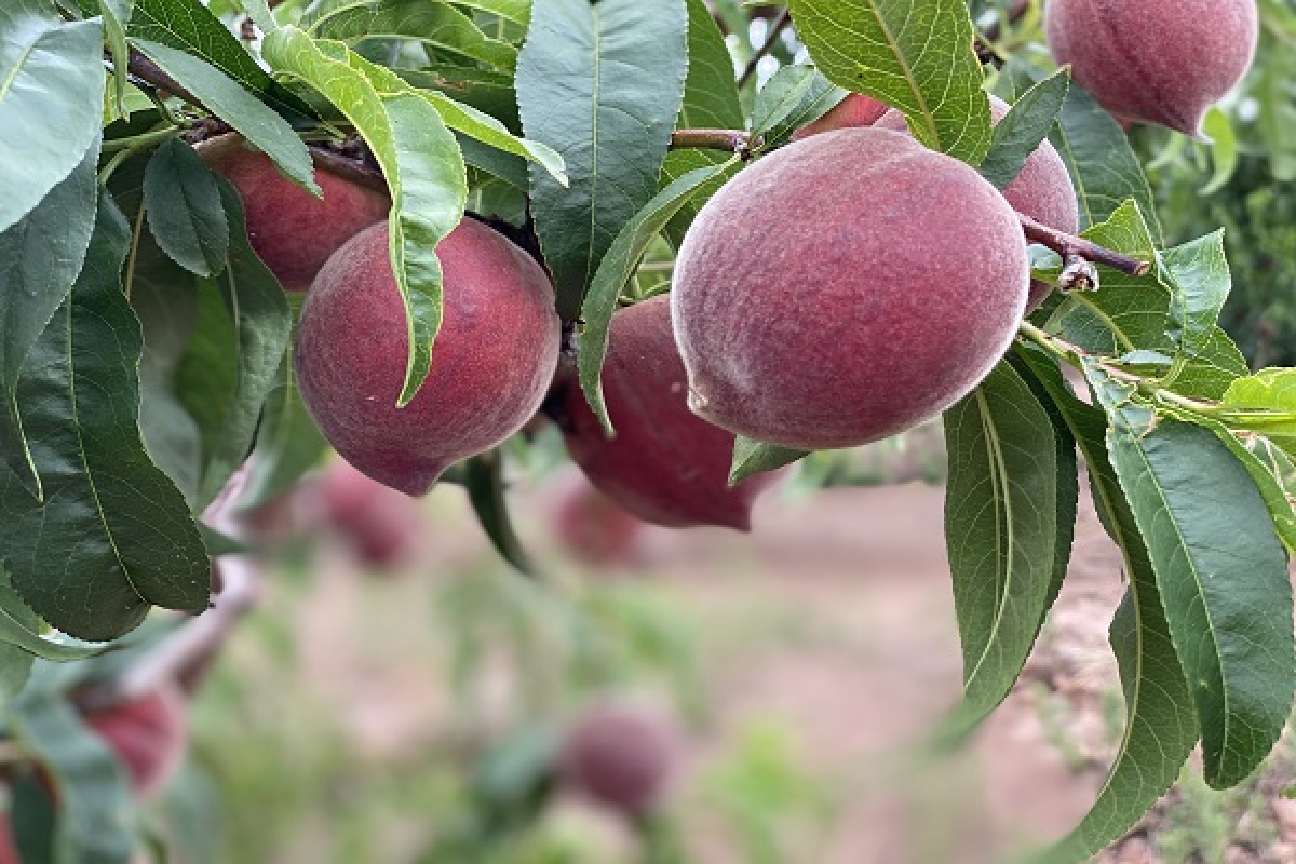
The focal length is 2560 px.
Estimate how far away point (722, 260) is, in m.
0.43
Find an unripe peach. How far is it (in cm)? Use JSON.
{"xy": [845, 292], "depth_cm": 42.5}
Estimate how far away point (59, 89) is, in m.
0.41
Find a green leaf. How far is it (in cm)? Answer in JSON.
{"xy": [1208, 577], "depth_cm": 43.5}
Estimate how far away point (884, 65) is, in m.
0.44
